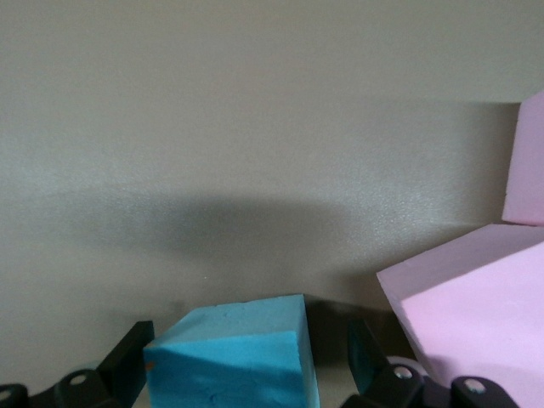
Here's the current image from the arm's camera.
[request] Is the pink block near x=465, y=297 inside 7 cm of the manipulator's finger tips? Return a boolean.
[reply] False
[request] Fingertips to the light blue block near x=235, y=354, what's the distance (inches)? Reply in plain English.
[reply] From the end effector fingertips to the light blue block near x=235, y=354 it is 1.7 in.
